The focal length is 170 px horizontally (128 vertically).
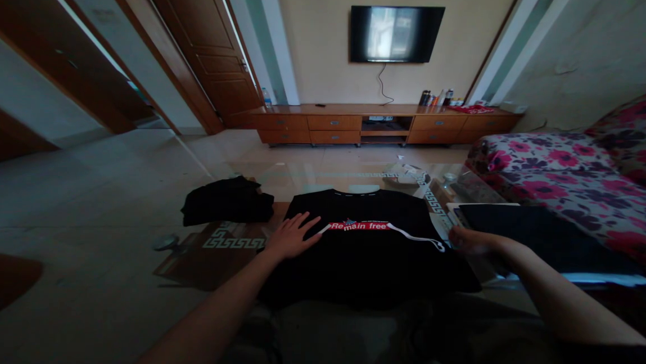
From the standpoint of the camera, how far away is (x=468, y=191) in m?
0.907

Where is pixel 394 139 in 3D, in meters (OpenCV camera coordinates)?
(0.693, -0.548, 1.573)

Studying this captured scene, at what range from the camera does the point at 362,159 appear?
1.482 meters

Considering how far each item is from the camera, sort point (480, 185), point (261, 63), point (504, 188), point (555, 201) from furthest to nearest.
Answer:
point (261, 63) → point (480, 185) → point (504, 188) → point (555, 201)

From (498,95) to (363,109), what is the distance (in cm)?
120.4

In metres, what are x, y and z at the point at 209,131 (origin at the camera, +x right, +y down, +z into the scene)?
(-1.154, -0.704, 2.002)

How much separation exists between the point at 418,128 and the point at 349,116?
59.8 centimetres

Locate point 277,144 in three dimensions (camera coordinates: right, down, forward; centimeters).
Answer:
(-43.5, -48.7, 178.6)

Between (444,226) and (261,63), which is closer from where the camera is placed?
(444,226)

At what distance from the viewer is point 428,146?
1574mm

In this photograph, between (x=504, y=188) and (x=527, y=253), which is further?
(x=504, y=188)

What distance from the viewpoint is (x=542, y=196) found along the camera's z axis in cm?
54.6

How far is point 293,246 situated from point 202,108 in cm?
211.1

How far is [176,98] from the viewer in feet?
5.843

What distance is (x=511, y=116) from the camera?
3.888 feet

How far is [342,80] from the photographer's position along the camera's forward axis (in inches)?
58.26

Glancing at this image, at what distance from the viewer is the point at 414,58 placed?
473.5cm

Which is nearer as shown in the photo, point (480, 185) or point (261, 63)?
point (480, 185)

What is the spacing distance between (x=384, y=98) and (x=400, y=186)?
1.221 metres

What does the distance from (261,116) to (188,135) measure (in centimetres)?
109.5

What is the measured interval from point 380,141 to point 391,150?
17.1 centimetres

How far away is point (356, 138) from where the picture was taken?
155.7cm

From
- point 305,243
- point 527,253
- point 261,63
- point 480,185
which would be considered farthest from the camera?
point 261,63
